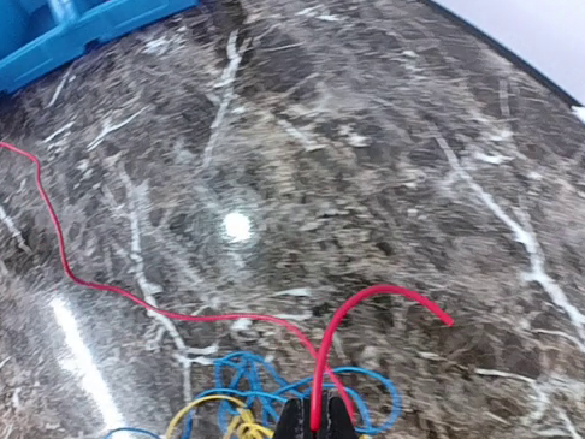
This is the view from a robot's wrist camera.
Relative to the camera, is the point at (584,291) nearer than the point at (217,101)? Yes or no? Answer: Yes.
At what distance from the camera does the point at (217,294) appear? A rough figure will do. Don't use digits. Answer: Two hundred eighty-seven millimetres.
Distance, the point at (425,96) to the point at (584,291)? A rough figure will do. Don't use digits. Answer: Two hundred two millimetres.
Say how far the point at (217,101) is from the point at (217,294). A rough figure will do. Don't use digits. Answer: One hundred seventy-seven millimetres.
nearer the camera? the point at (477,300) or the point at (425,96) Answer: The point at (477,300).
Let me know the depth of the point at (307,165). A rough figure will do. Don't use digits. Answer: Three hundred seventeen millimetres.
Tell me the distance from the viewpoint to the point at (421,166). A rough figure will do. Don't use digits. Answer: Three hundred millimetres.
